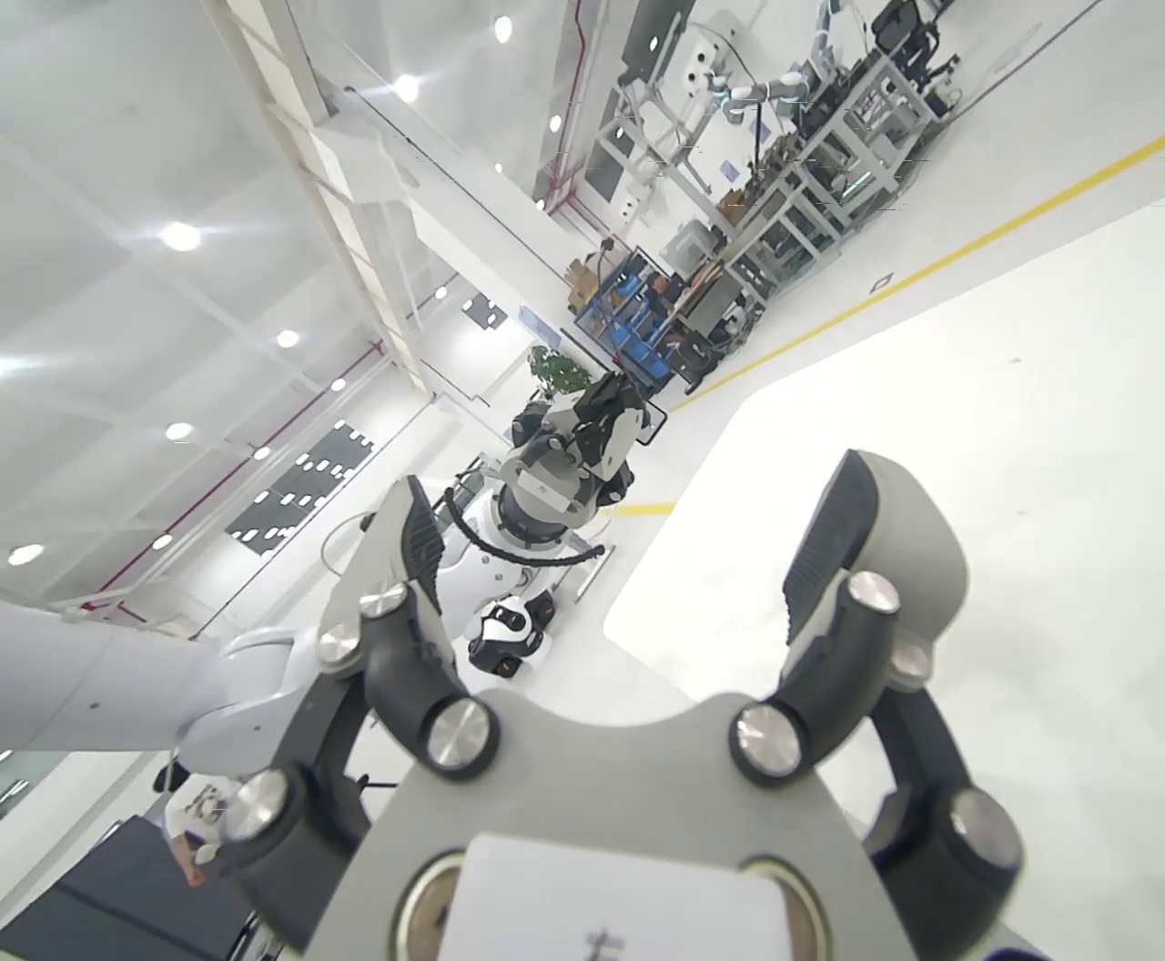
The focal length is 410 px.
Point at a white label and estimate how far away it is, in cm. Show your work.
Position in the image: (528, 899)
Edges: (454, 898), (783, 898)
Apparent size = 783 - 454 = 329 px
True size: about 3.7 cm
Depth = focal length * true size / apparent size = 410 * 3.7 / 329 = 4.6 cm
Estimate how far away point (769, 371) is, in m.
2.965
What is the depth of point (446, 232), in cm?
479.8
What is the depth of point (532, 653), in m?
2.686
